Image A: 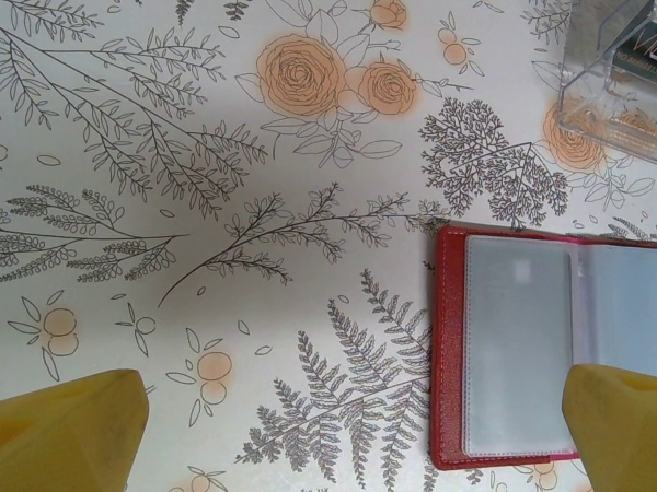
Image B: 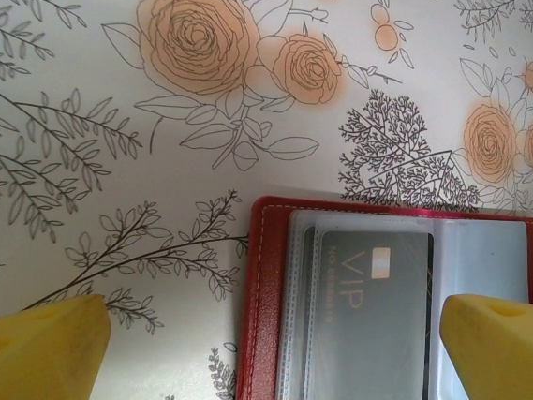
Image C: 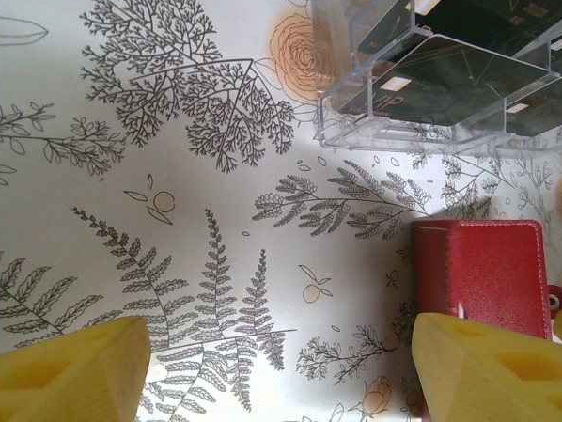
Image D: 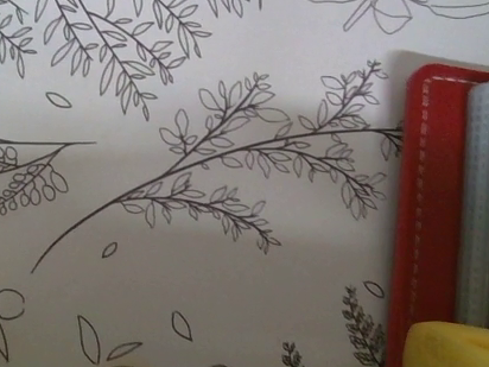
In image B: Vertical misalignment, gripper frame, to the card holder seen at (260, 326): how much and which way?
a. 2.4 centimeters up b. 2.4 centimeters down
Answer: b
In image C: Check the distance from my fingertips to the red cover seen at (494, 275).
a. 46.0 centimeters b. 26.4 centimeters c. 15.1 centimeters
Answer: c
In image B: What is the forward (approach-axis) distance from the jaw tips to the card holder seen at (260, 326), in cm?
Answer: 1.6 centimeters
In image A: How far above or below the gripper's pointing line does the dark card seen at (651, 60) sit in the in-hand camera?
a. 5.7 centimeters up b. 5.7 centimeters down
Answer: a
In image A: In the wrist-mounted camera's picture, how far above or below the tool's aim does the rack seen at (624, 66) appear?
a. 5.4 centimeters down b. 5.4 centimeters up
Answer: b
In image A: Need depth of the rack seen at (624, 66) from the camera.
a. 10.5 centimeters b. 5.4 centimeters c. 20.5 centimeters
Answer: c
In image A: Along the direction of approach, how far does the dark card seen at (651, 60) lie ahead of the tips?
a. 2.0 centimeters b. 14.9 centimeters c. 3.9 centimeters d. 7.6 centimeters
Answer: b
